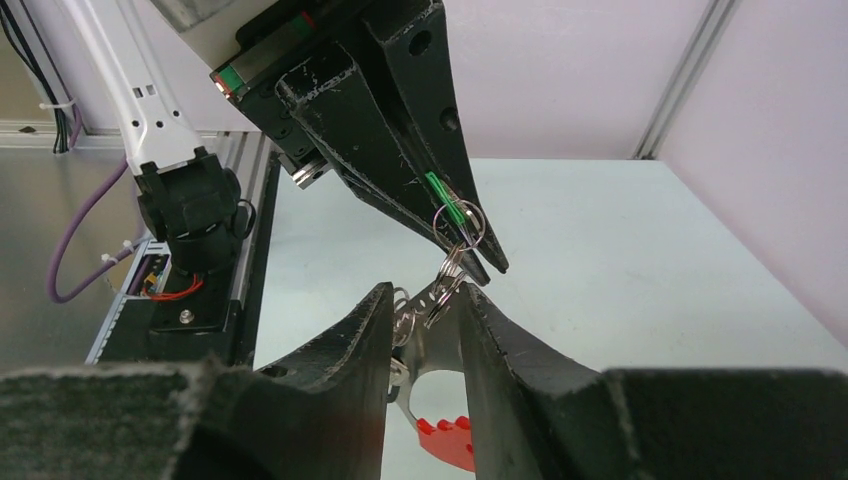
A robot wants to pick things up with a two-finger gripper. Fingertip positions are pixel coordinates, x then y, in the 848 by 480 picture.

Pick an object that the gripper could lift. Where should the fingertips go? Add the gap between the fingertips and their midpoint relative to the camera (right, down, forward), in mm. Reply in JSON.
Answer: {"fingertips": [[49, 259], [84, 265]], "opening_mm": 37, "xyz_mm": [-366, 21, 432]}

